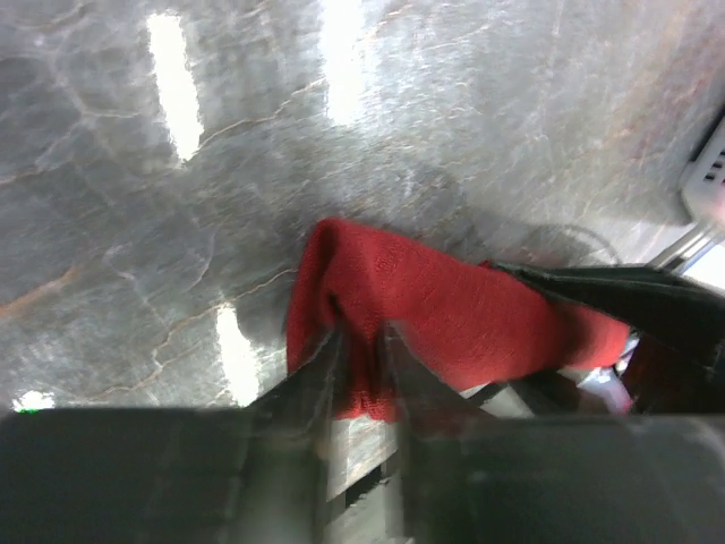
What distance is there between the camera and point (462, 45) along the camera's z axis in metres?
0.150

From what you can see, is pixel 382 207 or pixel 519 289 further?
pixel 519 289

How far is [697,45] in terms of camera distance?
0.277 meters

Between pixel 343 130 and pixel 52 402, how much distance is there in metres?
0.111

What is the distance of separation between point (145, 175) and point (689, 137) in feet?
1.331

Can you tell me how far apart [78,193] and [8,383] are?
0.169 feet

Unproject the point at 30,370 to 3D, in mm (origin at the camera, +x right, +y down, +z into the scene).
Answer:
(-84, 24, 109)

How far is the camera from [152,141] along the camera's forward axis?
103 mm

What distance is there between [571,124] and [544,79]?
0.043 m

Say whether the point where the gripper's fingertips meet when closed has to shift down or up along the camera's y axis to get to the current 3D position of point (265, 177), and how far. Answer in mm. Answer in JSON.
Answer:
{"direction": "up", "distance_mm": 46}

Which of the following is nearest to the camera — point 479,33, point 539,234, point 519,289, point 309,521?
point 309,521

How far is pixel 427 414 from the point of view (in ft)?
0.240

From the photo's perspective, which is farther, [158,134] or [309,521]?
[158,134]

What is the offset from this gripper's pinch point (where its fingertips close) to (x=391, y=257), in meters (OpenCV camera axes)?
(0.009, -0.024, 0.001)

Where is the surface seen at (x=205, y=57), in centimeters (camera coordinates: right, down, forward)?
(-3.8, -5.0, 10.1)

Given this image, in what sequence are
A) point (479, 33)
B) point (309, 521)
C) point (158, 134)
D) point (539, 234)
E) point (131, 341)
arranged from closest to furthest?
point (309, 521), point (158, 134), point (131, 341), point (479, 33), point (539, 234)

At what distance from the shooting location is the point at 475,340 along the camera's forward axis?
170 millimetres

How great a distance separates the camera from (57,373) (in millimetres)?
114

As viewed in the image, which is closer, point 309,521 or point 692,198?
point 309,521

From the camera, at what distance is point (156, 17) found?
3.61 inches

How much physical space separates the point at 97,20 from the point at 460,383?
6.08 inches

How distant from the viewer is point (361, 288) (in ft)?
0.456

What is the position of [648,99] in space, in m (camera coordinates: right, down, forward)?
(0.171, -0.107, 0.268)

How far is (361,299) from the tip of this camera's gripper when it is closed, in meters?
0.015

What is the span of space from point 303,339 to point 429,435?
0.372ft

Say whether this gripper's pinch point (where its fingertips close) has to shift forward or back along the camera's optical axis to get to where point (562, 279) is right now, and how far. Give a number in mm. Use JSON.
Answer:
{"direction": "forward", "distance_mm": 44}

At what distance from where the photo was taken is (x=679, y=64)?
27.2 centimetres
